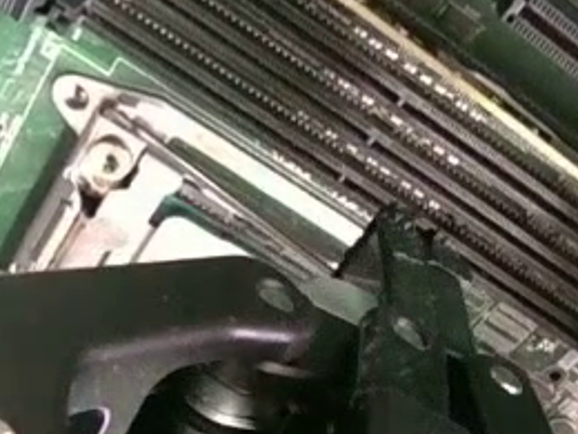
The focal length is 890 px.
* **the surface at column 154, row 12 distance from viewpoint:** 17.4 centimeters.
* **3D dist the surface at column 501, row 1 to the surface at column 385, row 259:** 5.6 centimeters.
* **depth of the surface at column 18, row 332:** 8.4 centimeters.
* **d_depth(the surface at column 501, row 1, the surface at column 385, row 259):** 2.3 centimeters.
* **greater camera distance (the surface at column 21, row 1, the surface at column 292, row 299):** The surface at column 21, row 1.
